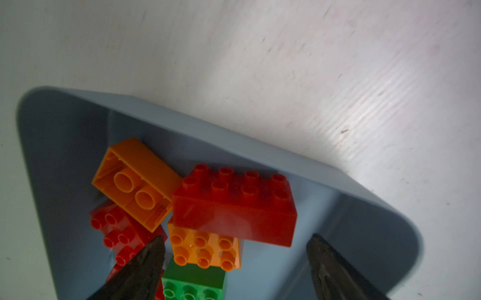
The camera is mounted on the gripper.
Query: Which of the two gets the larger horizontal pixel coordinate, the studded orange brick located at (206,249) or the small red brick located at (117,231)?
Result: the studded orange brick
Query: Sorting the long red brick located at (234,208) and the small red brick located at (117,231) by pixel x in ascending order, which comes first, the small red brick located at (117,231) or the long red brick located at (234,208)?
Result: the small red brick
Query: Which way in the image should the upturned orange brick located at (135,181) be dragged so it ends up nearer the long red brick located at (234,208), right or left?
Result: right
